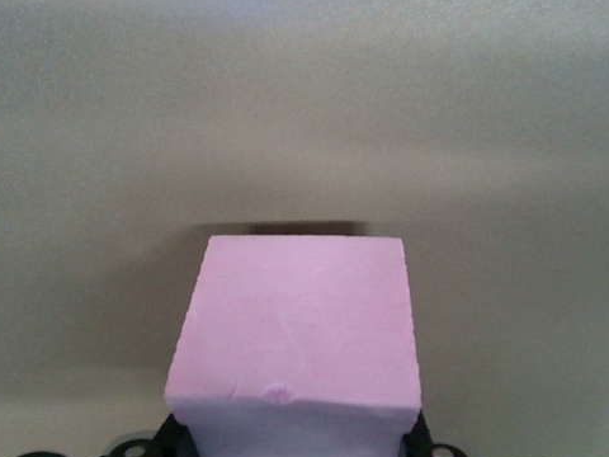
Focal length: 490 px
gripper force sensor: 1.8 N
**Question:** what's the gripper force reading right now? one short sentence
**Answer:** The gripper force sensor reads 1.8 N.

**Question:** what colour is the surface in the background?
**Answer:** greyish beige

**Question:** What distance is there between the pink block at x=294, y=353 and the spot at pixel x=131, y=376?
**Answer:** 0.103m

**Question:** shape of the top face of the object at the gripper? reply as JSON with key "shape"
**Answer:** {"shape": "quadrilateral"}

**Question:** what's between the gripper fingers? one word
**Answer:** block

